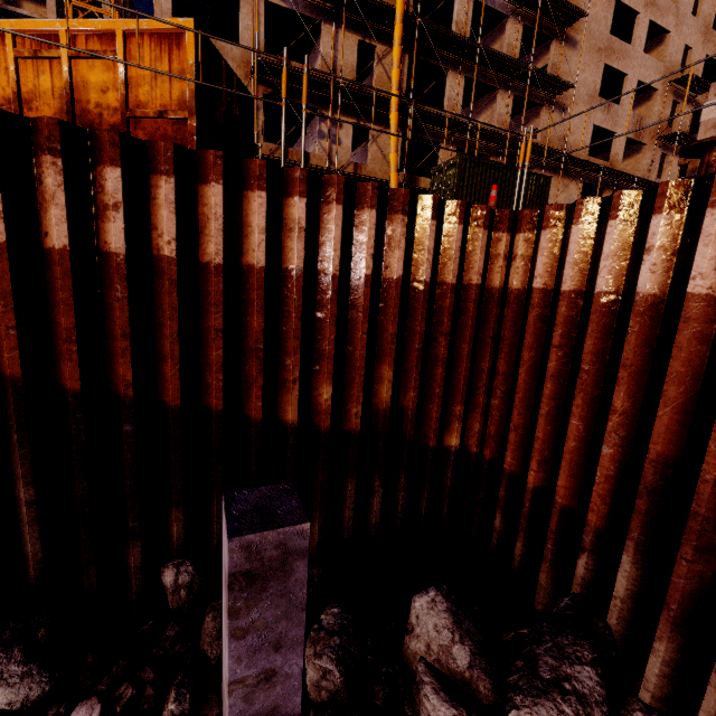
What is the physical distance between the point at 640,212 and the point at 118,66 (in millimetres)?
6868

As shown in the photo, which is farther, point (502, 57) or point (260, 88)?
point (502, 57)

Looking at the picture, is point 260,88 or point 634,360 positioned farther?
point 260,88

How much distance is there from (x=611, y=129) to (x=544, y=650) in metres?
36.1

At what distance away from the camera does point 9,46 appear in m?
4.75

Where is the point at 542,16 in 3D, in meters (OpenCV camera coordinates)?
(11.90, -22.11, 23.16)

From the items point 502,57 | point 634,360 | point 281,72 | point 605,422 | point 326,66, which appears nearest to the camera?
point 634,360

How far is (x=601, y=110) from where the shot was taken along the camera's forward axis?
2673 cm

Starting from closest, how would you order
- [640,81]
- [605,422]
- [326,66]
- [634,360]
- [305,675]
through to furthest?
[305,675] → [634,360] → [605,422] → [326,66] → [640,81]

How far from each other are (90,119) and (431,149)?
2430 cm

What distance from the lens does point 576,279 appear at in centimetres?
506

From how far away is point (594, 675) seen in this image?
10.5ft

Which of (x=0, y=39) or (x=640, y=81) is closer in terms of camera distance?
(x=0, y=39)

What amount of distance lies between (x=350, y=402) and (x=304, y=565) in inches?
113

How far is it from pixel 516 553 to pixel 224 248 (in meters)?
6.51

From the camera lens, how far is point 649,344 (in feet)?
14.0

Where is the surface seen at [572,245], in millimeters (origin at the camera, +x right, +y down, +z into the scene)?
(3020, -1585, 5047)

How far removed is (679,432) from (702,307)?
1.39 metres

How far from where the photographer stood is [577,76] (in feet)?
82.8

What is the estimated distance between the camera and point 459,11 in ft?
68.7

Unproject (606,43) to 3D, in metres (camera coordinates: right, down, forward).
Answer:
(17.84, -22.57, 25.66)

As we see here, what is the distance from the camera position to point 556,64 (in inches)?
958

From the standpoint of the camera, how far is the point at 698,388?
3.89 meters
